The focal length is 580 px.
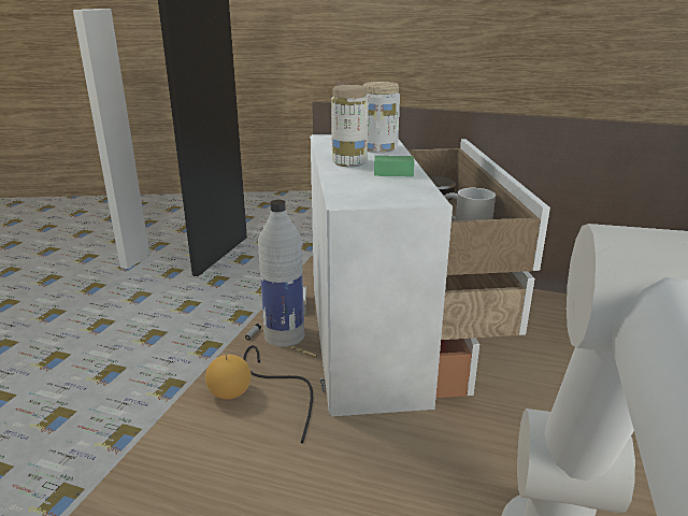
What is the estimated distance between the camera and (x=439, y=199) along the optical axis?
91.0 cm

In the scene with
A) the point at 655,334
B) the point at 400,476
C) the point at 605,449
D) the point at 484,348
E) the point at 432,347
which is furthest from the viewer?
the point at 484,348

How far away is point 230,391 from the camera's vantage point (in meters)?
1.036

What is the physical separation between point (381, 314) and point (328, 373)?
0.150 m

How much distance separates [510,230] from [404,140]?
24.27 inches

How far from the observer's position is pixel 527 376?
113.5cm

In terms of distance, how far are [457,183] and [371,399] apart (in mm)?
571

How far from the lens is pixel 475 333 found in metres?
1.008

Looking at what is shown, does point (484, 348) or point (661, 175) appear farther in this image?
point (661, 175)

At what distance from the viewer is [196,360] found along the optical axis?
8.103 ft

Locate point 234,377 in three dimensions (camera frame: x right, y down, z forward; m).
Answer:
(-0.196, 0.216, 1.035)

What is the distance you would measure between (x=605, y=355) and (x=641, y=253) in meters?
0.109

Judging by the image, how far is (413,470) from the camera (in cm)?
91.6

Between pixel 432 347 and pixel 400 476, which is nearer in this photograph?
pixel 400 476

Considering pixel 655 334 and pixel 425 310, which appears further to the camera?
pixel 425 310

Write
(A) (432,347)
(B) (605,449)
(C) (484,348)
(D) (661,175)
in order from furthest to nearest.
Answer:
(D) (661,175) → (C) (484,348) → (A) (432,347) → (B) (605,449)

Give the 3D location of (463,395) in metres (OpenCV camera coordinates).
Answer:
(0.222, 0.254, 1.064)

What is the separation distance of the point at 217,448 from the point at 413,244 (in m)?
0.469

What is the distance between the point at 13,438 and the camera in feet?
6.713

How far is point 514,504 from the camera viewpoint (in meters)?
0.812

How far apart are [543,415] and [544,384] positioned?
0.427 m

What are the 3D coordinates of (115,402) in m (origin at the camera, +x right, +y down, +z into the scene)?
(-0.882, 0.558, 2.221)

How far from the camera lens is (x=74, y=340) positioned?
261.0 centimetres
